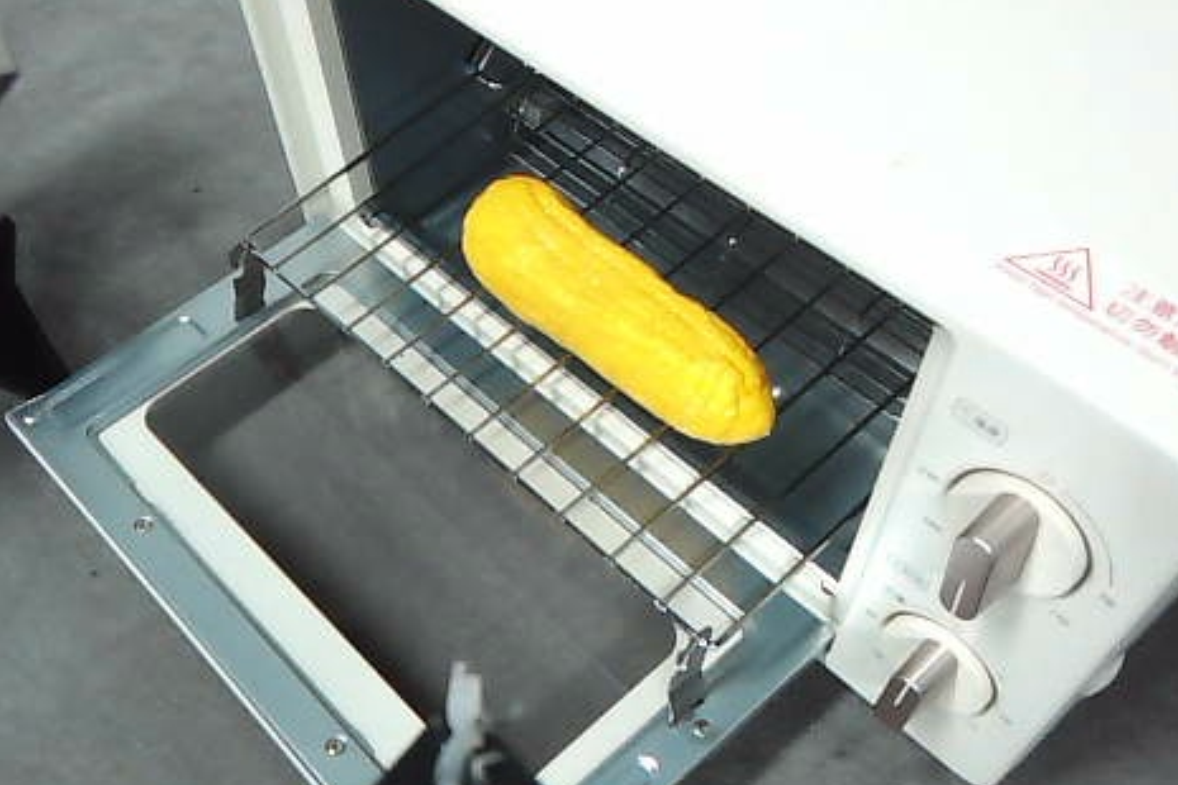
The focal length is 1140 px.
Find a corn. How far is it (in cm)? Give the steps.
Pixel: (619, 307)
Edges: (472, 203), (768, 433)
Size in the image = sqrt((768 - 472)^2 + (433 - 203)^2) = 375 px
Real size: about 13.1 cm
Depth = focal length * real size / size in the image = 1140 * 13.1 / 375 = 39.8 cm
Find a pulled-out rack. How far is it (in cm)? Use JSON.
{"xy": [515, 426], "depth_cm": 45.3}
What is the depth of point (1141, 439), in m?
0.231
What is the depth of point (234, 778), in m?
0.420
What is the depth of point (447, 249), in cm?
49.3
